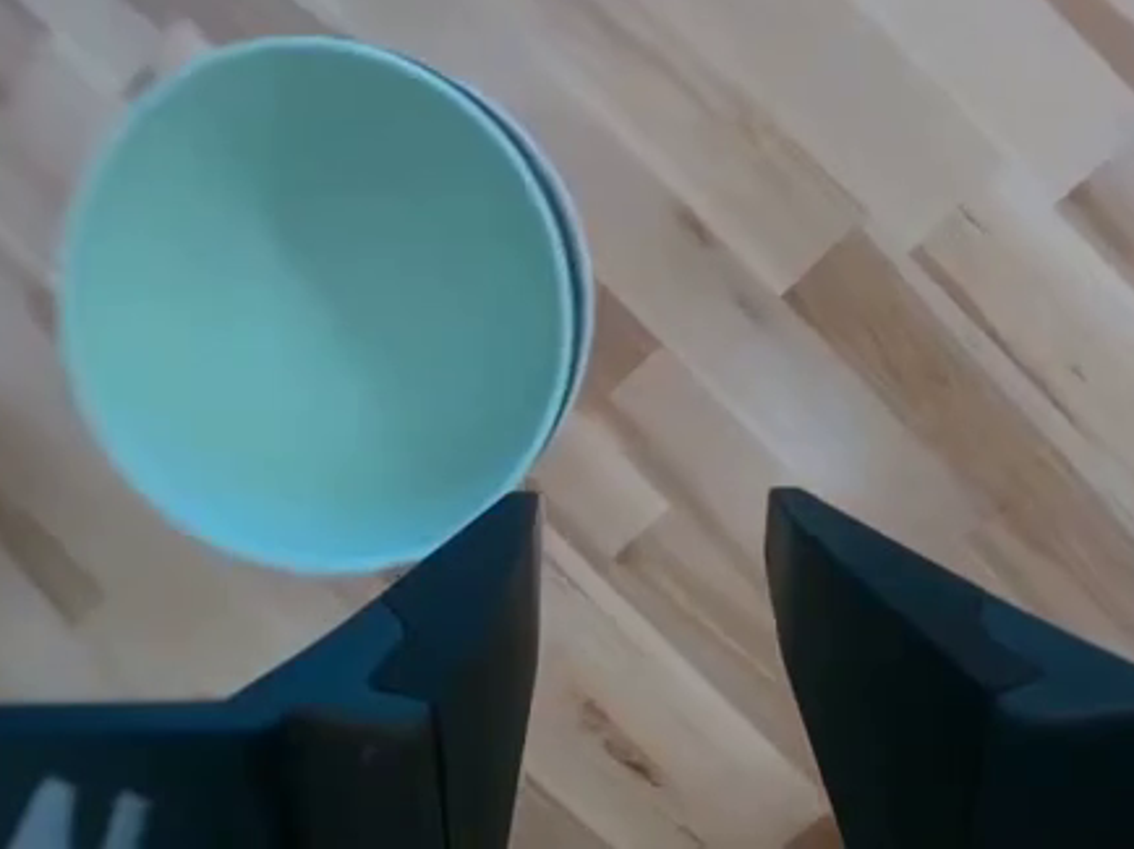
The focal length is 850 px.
1. From this photo, how wide is the bowl at 320,335? A rough figure will do.
I'd say 15 cm.
